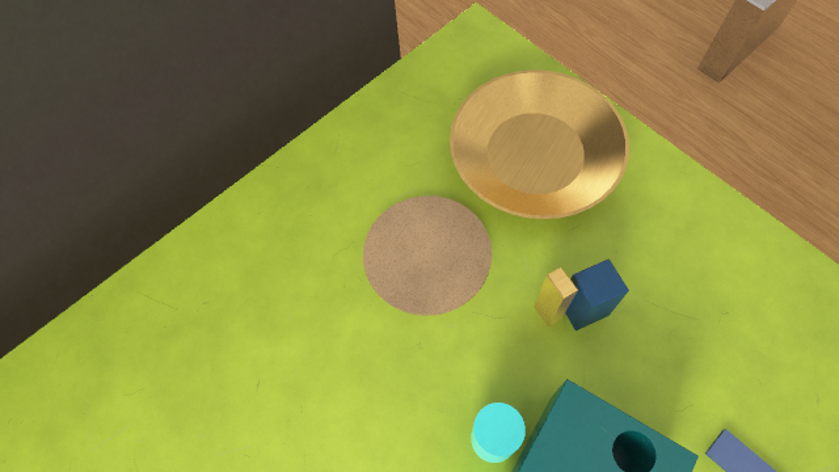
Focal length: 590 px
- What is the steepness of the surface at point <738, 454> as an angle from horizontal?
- approx. 0 deg
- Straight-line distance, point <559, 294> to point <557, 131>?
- approx. 18.4 centimeters
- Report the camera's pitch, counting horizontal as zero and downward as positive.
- approx. 65 deg
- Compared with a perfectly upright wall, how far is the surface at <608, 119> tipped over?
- approx. 55 deg
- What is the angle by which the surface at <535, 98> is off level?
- approx. 32 deg
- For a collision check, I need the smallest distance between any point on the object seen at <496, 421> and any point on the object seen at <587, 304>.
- approx. 8.5 centimeters
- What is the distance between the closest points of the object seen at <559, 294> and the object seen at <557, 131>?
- approx. 5.8 centimeters
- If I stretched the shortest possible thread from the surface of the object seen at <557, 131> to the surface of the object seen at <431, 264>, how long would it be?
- approx. 1.9 centimeters
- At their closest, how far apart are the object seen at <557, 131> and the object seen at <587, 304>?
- approx. 5.3 centimeters
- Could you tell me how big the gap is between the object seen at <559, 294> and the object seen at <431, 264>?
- approx. 4.2 centimeters
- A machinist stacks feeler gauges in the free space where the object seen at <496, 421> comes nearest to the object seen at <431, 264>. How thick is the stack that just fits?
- approx. 8.2 centimeters
